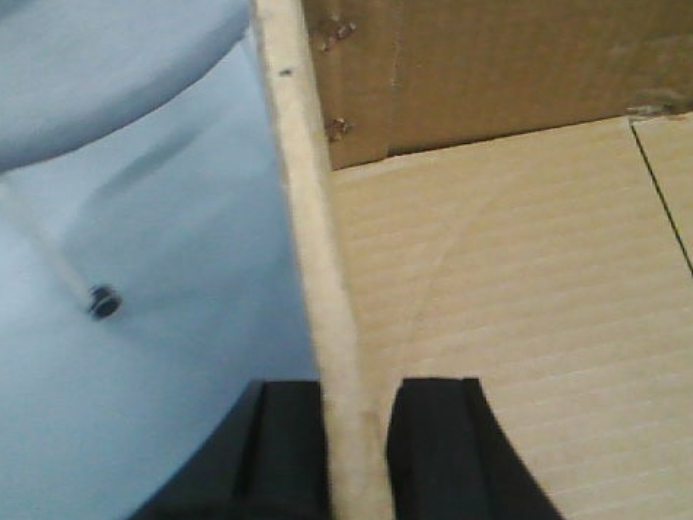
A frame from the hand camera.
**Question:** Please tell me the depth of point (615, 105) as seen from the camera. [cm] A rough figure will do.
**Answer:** 31

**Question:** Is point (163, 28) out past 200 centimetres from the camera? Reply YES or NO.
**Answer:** NO.

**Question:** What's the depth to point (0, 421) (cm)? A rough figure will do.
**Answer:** 102

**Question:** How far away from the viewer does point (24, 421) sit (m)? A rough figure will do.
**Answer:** 1.02

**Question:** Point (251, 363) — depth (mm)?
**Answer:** 1033

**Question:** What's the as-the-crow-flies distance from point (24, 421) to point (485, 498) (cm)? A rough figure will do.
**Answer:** 106

